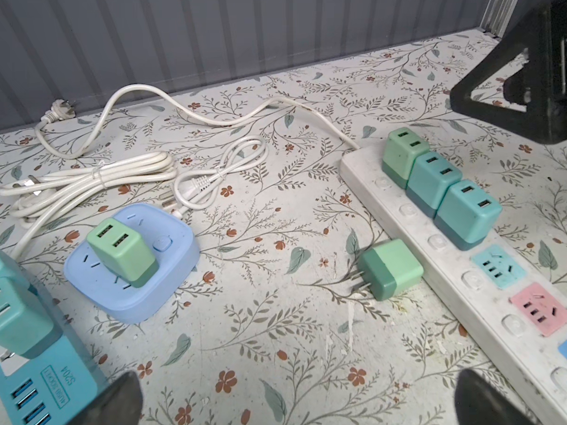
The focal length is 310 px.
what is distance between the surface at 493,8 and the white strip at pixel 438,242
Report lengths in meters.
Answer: approx. 0.668 m
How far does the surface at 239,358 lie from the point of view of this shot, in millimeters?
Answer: approx. 267 mm
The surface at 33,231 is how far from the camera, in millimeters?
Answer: approx. 341 mm
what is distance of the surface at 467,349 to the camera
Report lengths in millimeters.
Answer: approx. 261 mm
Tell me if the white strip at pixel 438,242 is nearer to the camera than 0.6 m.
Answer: yep
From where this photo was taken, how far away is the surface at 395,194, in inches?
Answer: approx. 13.1 in
